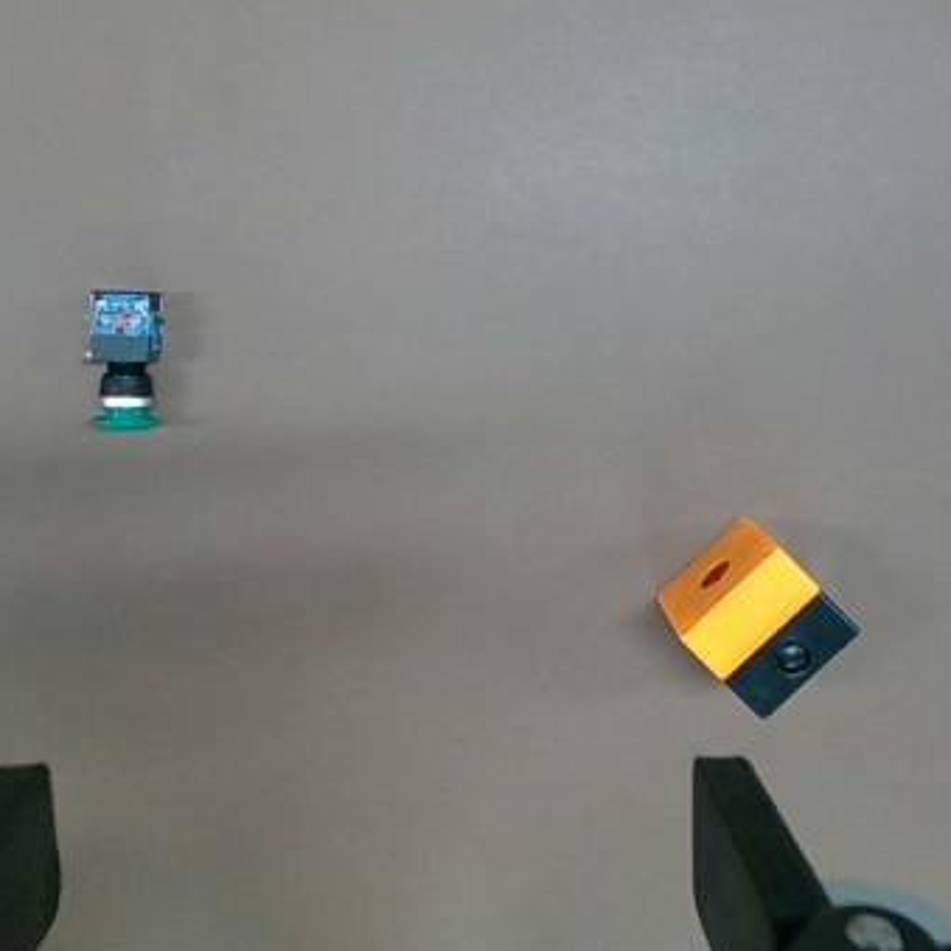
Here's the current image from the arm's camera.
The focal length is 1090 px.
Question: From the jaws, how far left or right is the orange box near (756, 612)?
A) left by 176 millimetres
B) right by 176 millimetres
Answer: B)

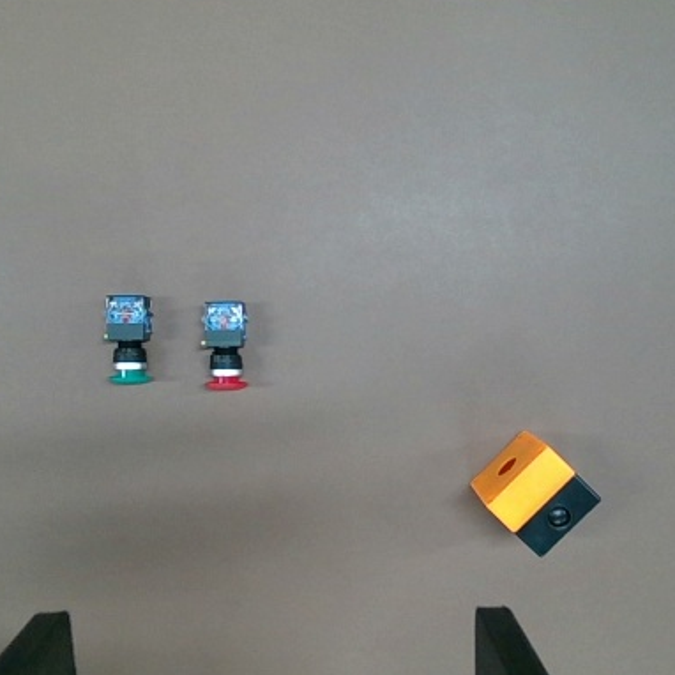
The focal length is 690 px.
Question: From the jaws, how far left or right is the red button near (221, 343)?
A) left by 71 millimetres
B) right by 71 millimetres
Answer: A)

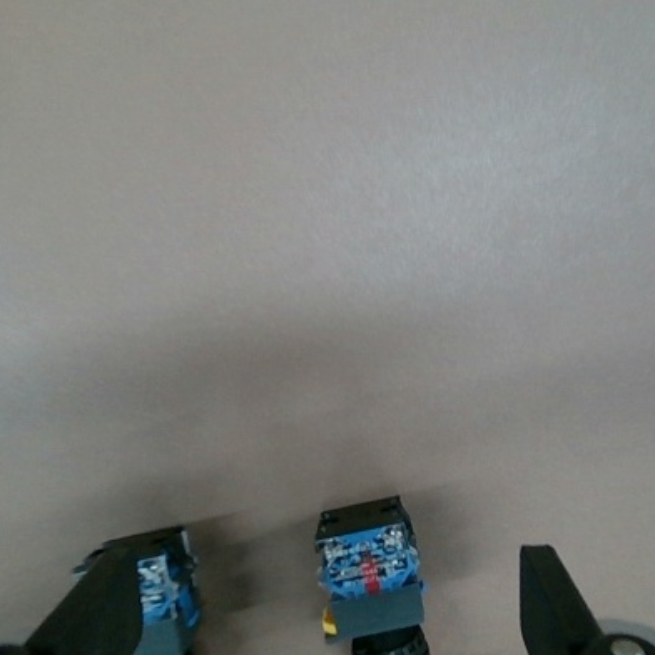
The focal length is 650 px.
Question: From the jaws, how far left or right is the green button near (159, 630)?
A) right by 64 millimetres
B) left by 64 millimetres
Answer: B)

